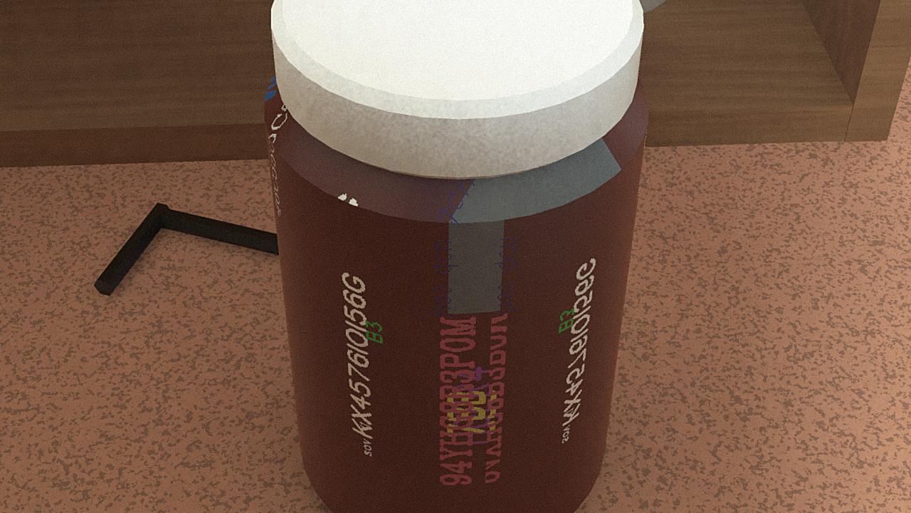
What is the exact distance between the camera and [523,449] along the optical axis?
9.68 inches

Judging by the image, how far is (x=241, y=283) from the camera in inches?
13.10

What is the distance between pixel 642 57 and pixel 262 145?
11.5cm

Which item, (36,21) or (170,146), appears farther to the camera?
(36,21)

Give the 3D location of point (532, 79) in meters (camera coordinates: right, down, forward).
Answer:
(0.012, -0.027, 0.200)

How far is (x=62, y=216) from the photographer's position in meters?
0.35

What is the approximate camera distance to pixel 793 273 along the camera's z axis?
0.34 meters

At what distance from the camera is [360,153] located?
20.4 centimetres

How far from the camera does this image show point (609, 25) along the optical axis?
0.21 m

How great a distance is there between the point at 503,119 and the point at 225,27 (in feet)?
0.73

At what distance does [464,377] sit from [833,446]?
108mm

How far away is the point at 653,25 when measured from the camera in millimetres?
402

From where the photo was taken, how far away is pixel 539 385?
23.6 cm

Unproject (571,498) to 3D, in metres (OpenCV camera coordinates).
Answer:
(0.024, 0.049, 0.268)

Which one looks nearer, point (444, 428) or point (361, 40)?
point (361, 40)

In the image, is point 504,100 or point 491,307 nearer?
point 504,100

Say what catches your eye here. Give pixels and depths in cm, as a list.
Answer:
- jar [455,243]: 20.8 cm
